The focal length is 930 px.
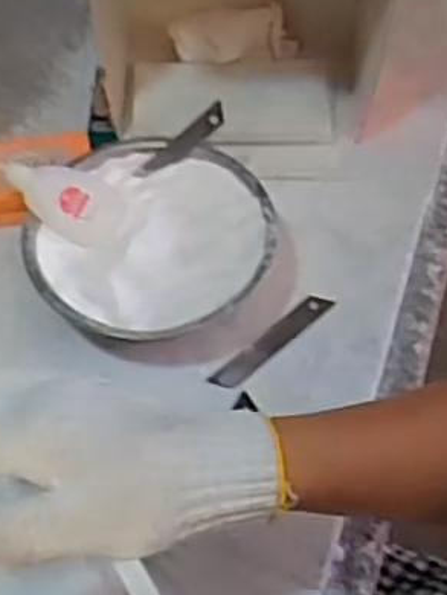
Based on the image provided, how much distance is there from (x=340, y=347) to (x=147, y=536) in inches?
10.47

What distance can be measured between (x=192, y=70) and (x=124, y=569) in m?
0.450

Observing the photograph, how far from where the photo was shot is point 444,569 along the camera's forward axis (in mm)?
637

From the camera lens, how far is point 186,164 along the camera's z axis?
0.656m

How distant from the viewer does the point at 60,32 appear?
31.67 inches

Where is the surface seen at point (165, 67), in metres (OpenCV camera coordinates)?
(-0.046, -0.182, 0.728)

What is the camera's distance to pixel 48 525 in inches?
15.12

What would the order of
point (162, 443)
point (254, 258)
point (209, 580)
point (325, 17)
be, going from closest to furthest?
point (162, 443) < point (209, 580) < point (254, 258) < point (325, 17)

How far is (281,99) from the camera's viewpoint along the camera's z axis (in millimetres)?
741

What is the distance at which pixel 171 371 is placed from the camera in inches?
24.01

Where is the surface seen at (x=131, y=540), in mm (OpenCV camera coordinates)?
(-38, 100, 390)

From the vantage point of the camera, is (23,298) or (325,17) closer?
(23,298)

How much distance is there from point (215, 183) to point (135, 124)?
12.1 centimetres

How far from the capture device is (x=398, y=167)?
2.386 feet

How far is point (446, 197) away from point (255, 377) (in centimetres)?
22.2

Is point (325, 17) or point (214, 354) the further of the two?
point (325, 17)

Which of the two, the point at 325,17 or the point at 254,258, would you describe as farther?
the point at 325,17

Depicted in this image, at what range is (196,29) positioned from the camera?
72.2 cm

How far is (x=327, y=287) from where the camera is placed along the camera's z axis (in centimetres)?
65.2

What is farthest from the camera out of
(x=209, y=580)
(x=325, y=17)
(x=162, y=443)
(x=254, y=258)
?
(x=325, y=17)

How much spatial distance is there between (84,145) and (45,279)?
0.438ft

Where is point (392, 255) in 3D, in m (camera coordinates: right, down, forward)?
(0.120, -0.030, 0.673)

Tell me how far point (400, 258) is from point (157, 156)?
18.6 cm
